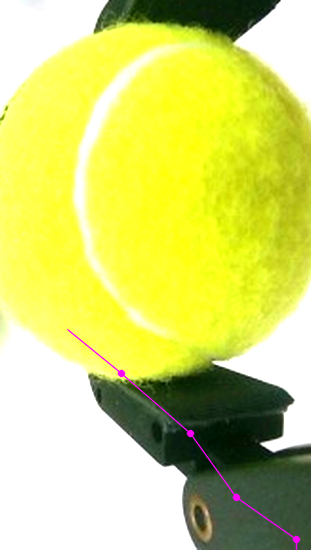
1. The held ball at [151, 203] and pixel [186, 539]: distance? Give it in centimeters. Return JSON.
{"result_cm": 19.0}
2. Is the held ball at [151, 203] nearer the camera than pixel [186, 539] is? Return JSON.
{"result": true}
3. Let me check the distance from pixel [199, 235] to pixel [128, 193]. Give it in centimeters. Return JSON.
{"result_cm": 1.4}
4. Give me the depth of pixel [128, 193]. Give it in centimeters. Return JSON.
{"result_cm": 6.4}
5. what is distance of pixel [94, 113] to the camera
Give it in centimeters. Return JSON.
{"result_cm": 6.5}
